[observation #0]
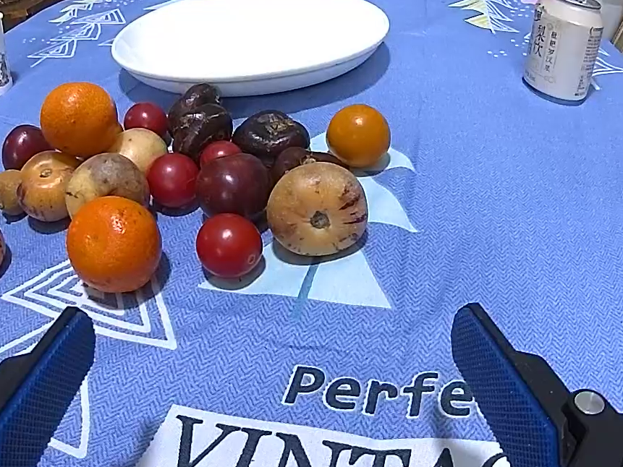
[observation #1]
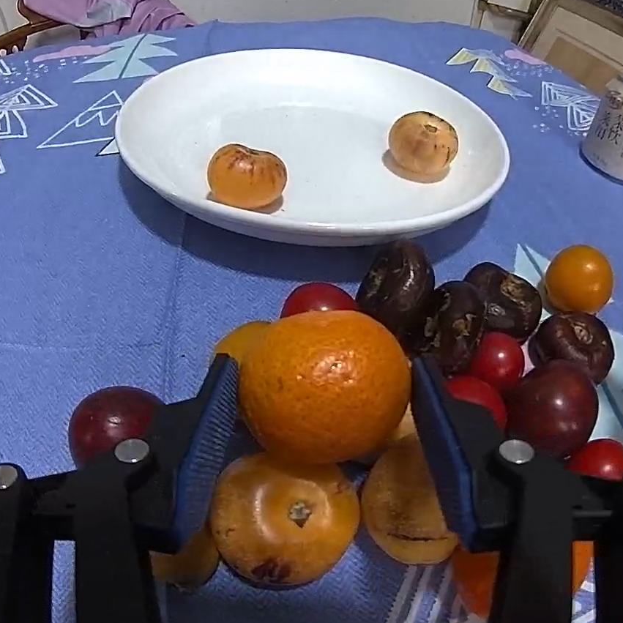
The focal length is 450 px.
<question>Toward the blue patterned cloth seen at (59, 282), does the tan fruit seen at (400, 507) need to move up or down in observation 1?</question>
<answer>up</answer>
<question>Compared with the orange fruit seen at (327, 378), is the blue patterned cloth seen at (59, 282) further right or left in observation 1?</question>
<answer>left</answer>
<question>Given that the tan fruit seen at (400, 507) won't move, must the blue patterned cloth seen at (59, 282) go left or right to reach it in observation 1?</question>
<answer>right</answer>
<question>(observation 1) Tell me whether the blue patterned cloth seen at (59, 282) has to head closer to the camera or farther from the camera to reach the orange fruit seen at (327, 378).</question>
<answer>closer</answer>
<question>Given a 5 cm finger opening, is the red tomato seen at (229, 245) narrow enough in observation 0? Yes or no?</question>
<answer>yes</answer>
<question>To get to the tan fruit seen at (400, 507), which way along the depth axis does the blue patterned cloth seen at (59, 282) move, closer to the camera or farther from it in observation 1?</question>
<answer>closer</answer>
